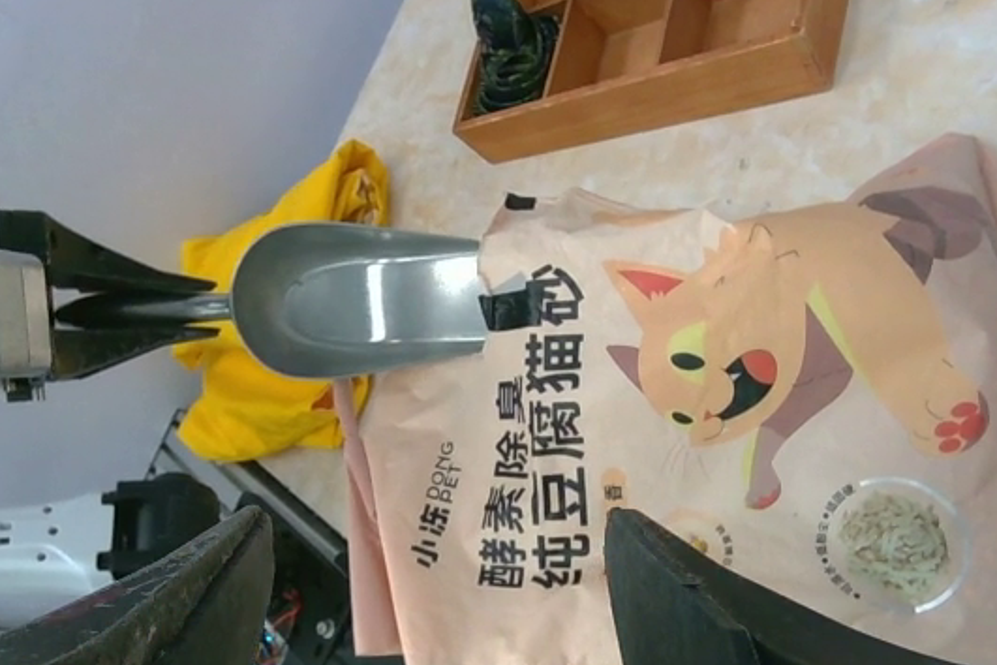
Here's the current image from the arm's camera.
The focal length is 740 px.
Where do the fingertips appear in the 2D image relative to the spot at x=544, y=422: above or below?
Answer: Below
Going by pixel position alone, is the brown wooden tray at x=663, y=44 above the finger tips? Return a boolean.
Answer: True
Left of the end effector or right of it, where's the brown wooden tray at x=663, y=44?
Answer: Right
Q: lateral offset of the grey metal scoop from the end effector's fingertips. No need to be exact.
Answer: 65 mm to the left
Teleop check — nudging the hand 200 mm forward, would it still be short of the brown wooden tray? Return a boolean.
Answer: True
